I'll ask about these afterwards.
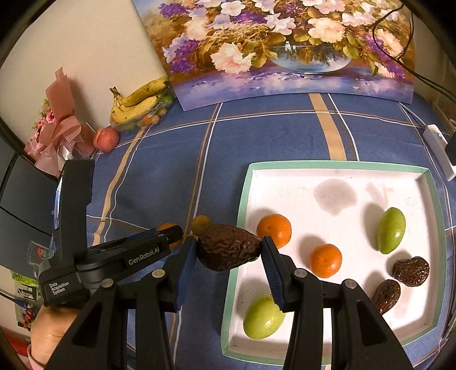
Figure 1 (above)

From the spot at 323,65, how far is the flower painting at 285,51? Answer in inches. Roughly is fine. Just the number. 3
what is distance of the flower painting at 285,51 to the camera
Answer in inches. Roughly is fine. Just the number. 9
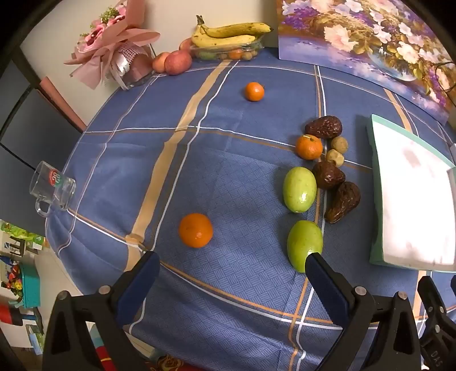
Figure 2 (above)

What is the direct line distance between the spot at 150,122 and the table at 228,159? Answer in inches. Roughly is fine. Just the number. 8
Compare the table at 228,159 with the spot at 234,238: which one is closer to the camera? spot at 234,238
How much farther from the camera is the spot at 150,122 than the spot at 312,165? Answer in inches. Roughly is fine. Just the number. 3
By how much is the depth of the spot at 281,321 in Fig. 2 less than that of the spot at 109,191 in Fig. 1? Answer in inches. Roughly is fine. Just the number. 7
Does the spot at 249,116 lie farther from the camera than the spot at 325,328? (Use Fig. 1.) yes
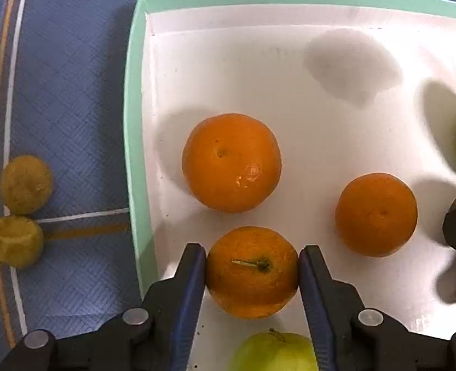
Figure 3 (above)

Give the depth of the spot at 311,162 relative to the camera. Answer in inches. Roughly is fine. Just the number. 6
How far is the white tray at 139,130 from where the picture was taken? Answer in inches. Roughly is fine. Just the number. 5
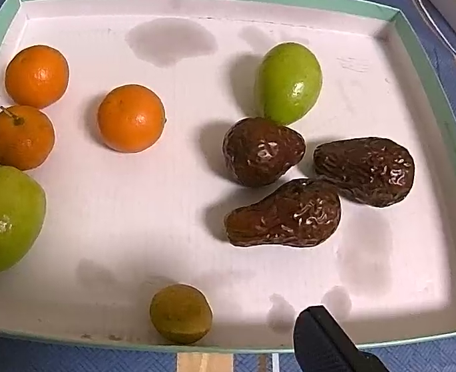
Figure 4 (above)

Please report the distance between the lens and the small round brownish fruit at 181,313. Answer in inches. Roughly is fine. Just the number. 6
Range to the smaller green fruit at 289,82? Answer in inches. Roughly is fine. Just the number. 8
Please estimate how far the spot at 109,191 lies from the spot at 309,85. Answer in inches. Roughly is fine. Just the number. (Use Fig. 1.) 19
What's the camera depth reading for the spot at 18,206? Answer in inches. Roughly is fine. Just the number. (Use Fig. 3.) 5
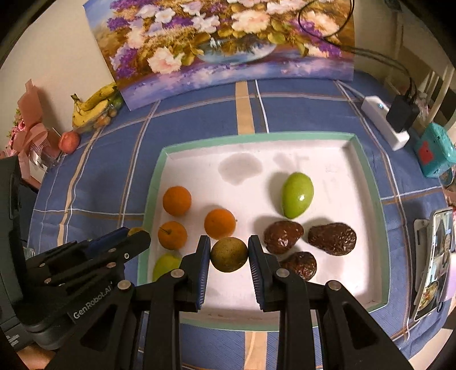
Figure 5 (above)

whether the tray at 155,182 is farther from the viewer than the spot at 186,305 yes
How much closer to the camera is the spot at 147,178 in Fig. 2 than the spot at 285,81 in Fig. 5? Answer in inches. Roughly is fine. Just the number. 2
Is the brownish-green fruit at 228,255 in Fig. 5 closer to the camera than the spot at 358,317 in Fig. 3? no
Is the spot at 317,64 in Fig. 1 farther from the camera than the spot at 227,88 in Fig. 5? no
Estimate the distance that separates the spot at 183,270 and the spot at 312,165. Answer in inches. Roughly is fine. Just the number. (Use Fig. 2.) 8
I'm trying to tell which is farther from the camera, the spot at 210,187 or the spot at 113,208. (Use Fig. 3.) spot at 113,208
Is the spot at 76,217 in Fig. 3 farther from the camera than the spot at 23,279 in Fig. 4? no
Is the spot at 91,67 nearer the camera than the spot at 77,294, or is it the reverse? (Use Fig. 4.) spot at 77,294
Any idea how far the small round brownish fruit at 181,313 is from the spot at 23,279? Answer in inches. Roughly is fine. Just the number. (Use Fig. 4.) 3
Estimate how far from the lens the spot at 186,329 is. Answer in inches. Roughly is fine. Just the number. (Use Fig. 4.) 6
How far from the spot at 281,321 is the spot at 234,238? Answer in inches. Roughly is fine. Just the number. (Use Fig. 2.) 4
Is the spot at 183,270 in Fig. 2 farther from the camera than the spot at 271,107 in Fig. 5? no
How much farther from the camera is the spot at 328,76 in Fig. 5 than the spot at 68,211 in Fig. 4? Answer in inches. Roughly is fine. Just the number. 4
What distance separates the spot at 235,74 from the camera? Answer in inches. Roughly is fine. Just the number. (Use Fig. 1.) 11
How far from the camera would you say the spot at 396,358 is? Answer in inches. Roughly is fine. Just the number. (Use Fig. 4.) 7
